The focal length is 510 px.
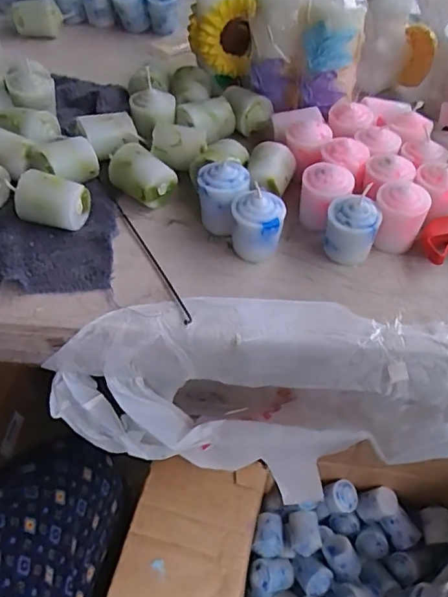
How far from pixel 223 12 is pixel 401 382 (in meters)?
0.36

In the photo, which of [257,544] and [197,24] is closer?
[197,24]

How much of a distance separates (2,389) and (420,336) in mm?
832

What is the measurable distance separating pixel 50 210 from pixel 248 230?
0.15 meters

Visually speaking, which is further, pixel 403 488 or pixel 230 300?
pixel 403 488

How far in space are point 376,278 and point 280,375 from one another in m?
0.10

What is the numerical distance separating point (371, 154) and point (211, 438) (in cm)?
27.8

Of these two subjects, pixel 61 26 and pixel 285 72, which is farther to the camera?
pixel 61 26

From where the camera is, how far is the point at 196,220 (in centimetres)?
41.6

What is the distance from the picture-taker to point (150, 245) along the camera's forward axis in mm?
396

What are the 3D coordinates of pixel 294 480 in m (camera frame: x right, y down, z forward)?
(0.065, 0.166, 0.456)

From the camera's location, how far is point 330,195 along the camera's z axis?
1.207 ft

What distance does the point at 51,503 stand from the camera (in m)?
0.47

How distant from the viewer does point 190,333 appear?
34.1cm

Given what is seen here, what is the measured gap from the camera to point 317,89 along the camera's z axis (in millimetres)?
458

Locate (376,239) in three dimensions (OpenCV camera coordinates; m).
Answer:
(0.113, -0.043, 0.372)

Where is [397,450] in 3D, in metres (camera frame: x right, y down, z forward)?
(0.143, 0.125, 0.407)

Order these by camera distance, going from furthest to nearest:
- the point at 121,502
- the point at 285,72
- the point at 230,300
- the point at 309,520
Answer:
the point at 309,520 > the point at 121,502 > the point at 285,72 > the point at 230,300

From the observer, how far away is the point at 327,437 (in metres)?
0.42

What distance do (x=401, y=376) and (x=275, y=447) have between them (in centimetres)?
15.3

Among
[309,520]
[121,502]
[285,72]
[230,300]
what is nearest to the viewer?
[230,300]

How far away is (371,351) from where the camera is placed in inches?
13.00

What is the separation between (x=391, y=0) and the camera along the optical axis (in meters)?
0.48
